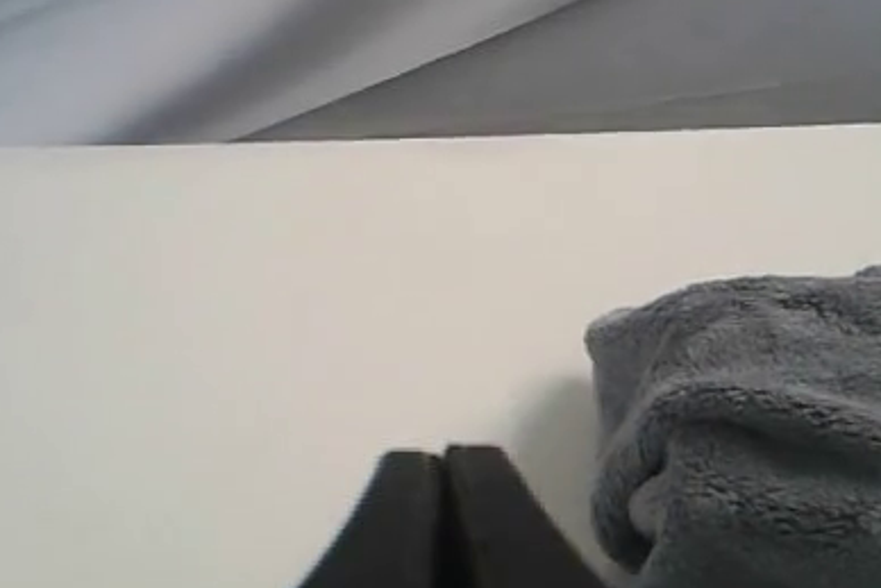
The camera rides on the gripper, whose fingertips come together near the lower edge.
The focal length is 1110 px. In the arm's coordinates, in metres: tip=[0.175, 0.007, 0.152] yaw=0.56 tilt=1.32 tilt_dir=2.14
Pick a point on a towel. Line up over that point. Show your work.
Towel: pixel (868, 484)
Where the gripper would land: below the image
Gap right in the image ≈ 0.098 m
Gap up in the image ≈ 0.112 m
Image right, in the arm's axes = (cos(yaw), sin(yaw)) = (cos(0.56), sin(0.56)) = (0.847, 0.531)
Image up, in the arm's axes = (-sin(yaw), cos(yaw)) = (-0.531, 0.847)
Move = gap right * image right + gap up * image up = 0.098 * (0.847, 0.531) + 0.112 * (-0.531, 0.847) = (0.024, 0.147) m
New position = tip + move = (0.175, 0.007) + (0.024, 0.147) = (0.199, 0.154) m
Distance to move = sqrt(0.024^2 + 0.147^2) = 0.149 m
Already lined up (within 0.02 m)? 0.149 >= 0.02, so no
